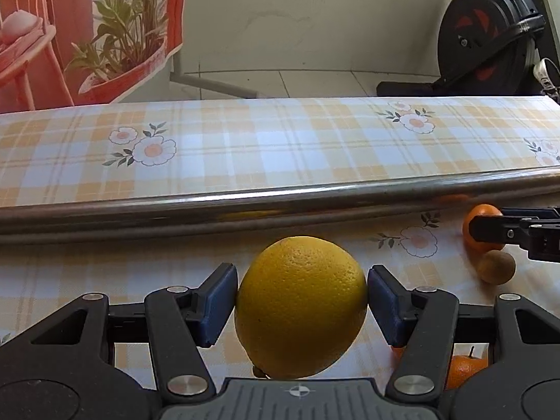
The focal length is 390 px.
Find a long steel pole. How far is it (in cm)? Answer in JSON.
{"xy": [294, 205], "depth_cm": 26.1}
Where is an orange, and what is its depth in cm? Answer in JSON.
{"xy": [471, 245], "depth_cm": 27.3}
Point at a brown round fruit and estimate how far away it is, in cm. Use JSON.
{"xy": [497, 265], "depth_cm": 24.7}
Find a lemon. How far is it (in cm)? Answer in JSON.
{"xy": [303, 294], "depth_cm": 12.5}
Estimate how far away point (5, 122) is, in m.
0.32
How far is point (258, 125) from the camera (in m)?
0.36
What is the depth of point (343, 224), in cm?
28.3
